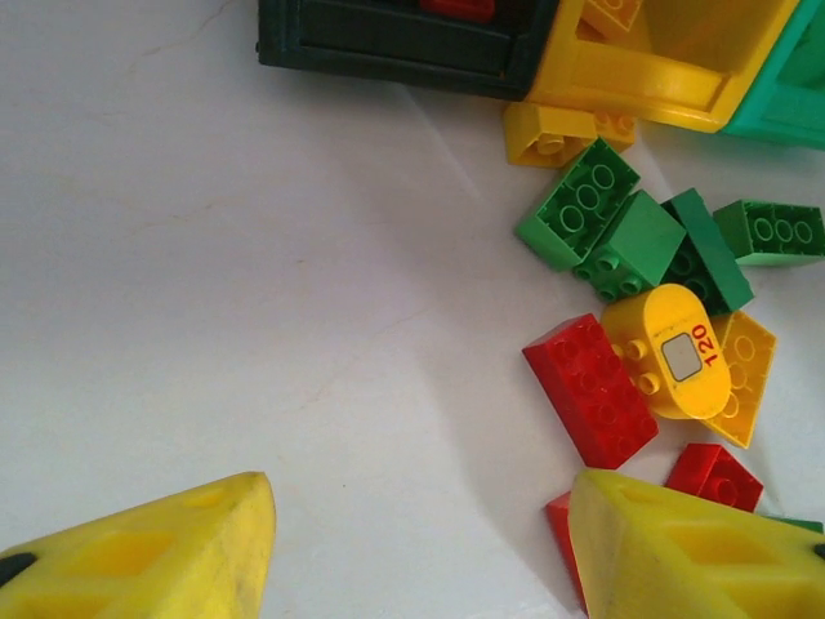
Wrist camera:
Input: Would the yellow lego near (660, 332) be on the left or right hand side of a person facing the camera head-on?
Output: left
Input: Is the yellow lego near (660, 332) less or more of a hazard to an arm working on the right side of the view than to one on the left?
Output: more
